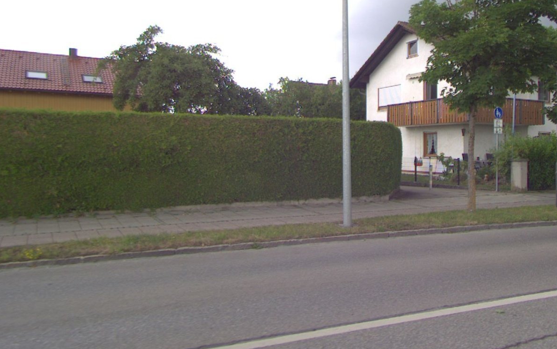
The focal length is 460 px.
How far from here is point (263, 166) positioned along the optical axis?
1149 cm

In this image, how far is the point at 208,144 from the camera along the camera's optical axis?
10.7 m

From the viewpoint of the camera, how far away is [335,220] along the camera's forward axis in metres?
9.73

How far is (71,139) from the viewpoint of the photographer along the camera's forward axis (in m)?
9.22

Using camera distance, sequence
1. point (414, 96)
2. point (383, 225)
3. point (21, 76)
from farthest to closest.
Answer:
point (21, 76)
point (414, 96)
point (383, 225)

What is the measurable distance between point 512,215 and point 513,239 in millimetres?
2356

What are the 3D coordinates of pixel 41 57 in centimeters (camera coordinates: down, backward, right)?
(-762, -3154, -1606)

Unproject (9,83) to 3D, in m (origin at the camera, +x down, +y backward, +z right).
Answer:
(-5.12, -27.35, -15.69)

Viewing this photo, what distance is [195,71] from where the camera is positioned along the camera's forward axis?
16.0 m

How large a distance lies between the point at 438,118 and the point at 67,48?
1020 inches

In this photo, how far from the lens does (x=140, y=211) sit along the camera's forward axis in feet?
34.0

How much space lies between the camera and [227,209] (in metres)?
11.0

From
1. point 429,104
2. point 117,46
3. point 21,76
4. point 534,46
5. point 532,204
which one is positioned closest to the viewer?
point 534,46

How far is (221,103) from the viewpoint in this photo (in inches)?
673

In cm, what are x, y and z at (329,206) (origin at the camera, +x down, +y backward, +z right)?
(78, -1164, 128)

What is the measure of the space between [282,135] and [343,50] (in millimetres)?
3057

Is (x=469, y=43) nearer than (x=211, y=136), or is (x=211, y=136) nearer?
(x=469, y=43)

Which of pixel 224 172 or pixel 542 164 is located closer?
pixel 224 172

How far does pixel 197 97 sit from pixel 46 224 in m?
7.82

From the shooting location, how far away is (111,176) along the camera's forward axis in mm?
9744

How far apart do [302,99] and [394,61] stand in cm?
1153

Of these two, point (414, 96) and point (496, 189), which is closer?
point (496, 189)

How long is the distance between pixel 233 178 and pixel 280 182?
132 cm
